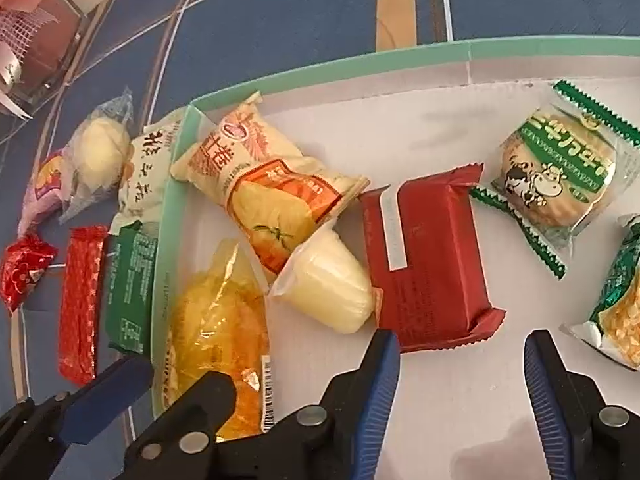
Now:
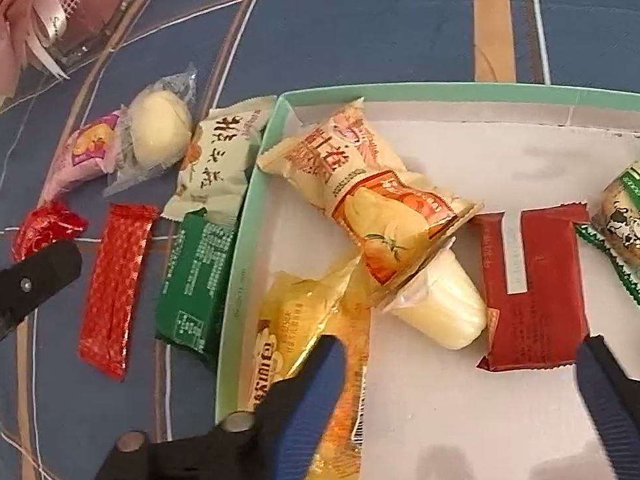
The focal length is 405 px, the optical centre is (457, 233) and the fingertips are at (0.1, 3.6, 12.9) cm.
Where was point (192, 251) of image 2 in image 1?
[127, 262]
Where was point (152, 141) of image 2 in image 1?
[92, 166]
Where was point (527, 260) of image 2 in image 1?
[405, 233]
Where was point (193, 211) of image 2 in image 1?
[127, 225]
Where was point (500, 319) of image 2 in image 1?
[385, 299]
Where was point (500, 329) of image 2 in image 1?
[385, 309]
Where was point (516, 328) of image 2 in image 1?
[400, 307]
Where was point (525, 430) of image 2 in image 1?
[438, 415]
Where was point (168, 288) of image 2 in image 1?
[112, 299]
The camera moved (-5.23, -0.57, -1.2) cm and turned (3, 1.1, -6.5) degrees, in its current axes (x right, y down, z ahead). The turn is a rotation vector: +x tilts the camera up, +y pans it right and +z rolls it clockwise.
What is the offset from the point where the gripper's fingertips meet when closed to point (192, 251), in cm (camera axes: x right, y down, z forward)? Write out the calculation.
Match in image 1: (127, 262)
Lens distortion: too large to triangulate
Estimated depth ≈ 18.1 cm
Right of the camera ≈ -14.0 cm
Down from the camera ≈ 1.0 cm
Offset = (right, down, depth) − fingertips = (-14.0, 1.0, 18.1) − (0.1, 3.6, 12.9) = (-14.1, -2.6, 5.2) cm
Would closing now pinch that exact spot? no
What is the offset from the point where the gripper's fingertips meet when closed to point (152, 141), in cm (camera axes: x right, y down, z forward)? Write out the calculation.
Match in image 1: (92, 166)
Lens distortion: too large to triangulate
Estimated depth ≈ 19.8 cm
Right of the camera ≈ -19.2 cm
Down from the camera ≈ -5.8 cm
Offset = (right, down, depth) − fingertips = (-19.2, -5.8, 19.8) − (0.1, 3.6, 12.9) = (-19.3, -9.4, 6.9) cm
Would closing now pinch that exact spot? no
